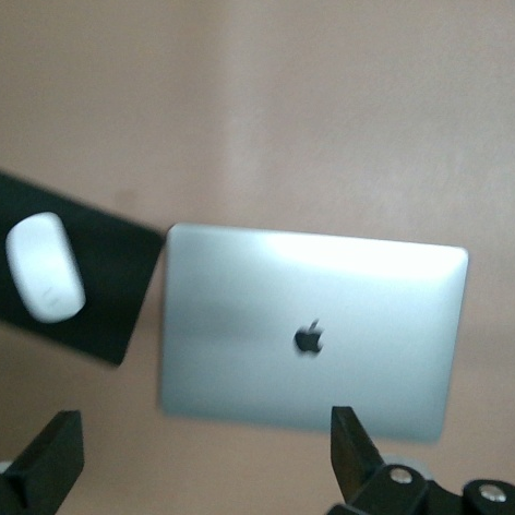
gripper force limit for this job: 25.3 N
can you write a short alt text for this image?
a closed laptop next to a mouse on a dark mouse pad, seen from above with black gripper parts at the bottom edge.
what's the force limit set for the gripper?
25.3 N
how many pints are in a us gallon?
there are 8 us pints in a us gallon.
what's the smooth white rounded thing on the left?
it's a computer mouse.
I want to touch the white mouse at (45, 265). How should I move, in my own frame?
left 18.6cm, then up 3.0cm, then forward 27.1cm
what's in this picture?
it shows a closed silver laptop on a tan surface, with a white mouse on a black pad to its left and parts of a black gripper along the bottom.
